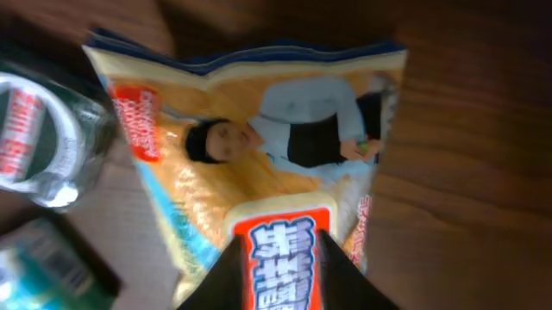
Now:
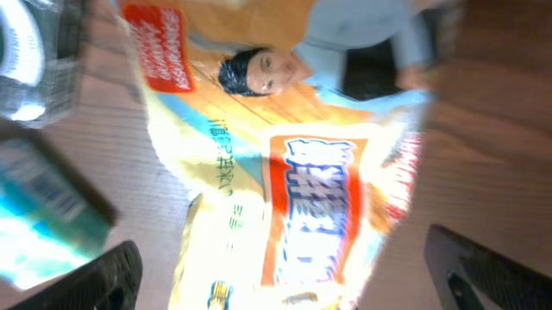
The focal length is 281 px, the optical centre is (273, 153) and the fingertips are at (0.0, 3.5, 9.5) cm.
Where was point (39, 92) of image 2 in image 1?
[75, 183]
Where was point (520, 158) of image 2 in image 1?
[481, 227]
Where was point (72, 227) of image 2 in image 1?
[80, 302]
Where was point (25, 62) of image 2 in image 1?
[70, 161]
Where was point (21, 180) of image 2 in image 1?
[39, 258]
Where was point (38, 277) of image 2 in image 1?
out of view
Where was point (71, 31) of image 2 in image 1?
[106, 134]
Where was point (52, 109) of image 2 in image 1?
[81, 196]
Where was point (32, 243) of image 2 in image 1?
out of view
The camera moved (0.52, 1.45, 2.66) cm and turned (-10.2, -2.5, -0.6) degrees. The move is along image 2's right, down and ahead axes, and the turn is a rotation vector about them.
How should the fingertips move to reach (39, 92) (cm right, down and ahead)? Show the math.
Match in image 1: (75, 183)
Lens distortion: small
With the camera's turn undone = (75, 183) rotated by (10.2, 2.5, 0.6) degrees = (93, 131)
Disparity in x = 93 - 39 = 54 px
Pixels from centre = 93 - 273 = -180 px
Depth = (focal length × move right - pixels from centre × move ahead) / disparity = (281 × 0.52 - (-180) × 2.66) / 54 = (146.12 - (-478.8)) / 54 = 624.92 / 54 = 11.6 cm
Right of the camera ≈ -9.8 cm
Down from the camera ≈ -2.6 cm
From the fingertips = (right, down, depth) - fingertips = (-9.8, -2.6, 11.6) - (0.0, 3.5, 9.5) = (-9.8, -6.1, 2.1) cm
Between the fingers? no
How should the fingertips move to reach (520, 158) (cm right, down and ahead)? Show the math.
Match in image 1: (481, 227)
Lens distortion: small
With the camera's turn undone = (481, 227) rotated by (10.2, 2.5, 0.6) degrees = (493, 179)
Disparity in x = 493 - 520 = -27 px
Pixels from centre = 493 - 273 = 220 px
Depth = (focal length × move right - pixels from centre × move ahead) / disparity = (281 × 0.52 - 220 × 2.66) / (-27) = (146.12 - 585.2) / (-27) = -439.08 / (-27) = 16.3 cm
Right of the camera ≈ 14.5 cm
Down from the camera ≈ 0.3 cm
From the fingertips = (right, down, depth) - fingertips = (14.5, 0.3, 16.3) - (0.0, 3.5, 9.5) = (14.5, -3.2, 6.8) cm
Between the fingers? no
